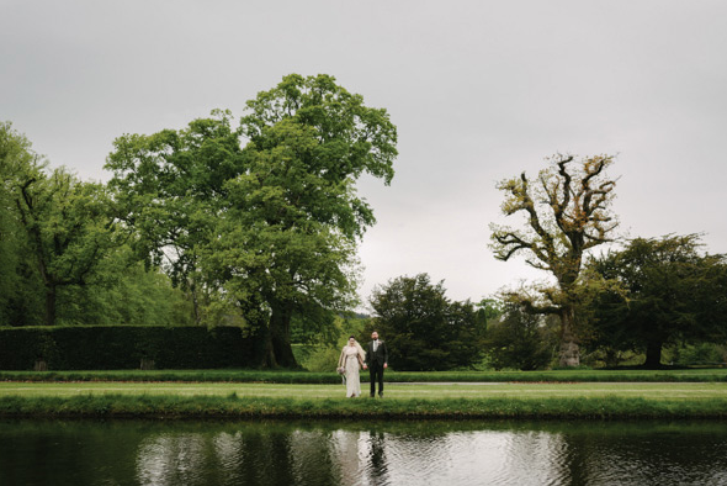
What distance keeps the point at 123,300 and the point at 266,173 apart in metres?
33.4

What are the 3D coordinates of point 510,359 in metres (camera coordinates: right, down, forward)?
(10.24, 8.09, 39.61)

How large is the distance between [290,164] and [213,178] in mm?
6104

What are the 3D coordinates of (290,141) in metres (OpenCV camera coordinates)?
(-4.17, -5.79, 32.48)

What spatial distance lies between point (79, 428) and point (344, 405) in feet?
21.1

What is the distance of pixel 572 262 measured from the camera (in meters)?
38.4

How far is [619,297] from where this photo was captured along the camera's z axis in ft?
134

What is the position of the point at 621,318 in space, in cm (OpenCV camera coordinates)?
(1778, 522, 3915)

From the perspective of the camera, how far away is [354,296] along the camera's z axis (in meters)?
33.0

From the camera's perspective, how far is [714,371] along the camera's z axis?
105 feet

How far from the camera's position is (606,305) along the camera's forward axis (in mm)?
40995

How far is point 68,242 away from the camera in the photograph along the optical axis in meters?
42.6

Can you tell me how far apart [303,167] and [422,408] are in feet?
68.1

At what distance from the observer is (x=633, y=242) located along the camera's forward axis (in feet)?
139

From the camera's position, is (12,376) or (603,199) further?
(603,199)

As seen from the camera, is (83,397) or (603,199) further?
(603,199)

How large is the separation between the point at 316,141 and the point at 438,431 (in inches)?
913

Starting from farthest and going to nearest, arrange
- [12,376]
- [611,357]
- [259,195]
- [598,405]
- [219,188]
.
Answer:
[611,357] → [219,188] → [259,195] → [12,376] → [598,405]

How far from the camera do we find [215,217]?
3251cm

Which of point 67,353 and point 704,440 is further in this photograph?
point 67,353

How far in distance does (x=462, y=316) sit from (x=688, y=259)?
18934 millimetres

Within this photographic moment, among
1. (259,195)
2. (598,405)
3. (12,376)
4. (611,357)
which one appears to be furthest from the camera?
(611,357)

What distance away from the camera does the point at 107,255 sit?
138ft
